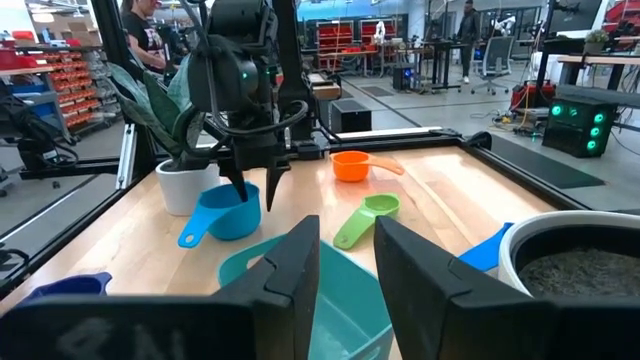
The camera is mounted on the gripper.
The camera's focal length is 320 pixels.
Question: Would moving the gripper 13 centimeters in its pointing direction leave it still before the blue cup seen at <225, 216>? Reply YES or NO.
Answer: YES

Question: Please identify which of the white pot seen at <183, 184> and the basket seen at <352, 334> is closest to the gripper fingertips.
Answer: the basket

Question: Check: the blue cup seen at <225, 216> lies to the left of the end effector? Reply YES or NO.
Answer: YES

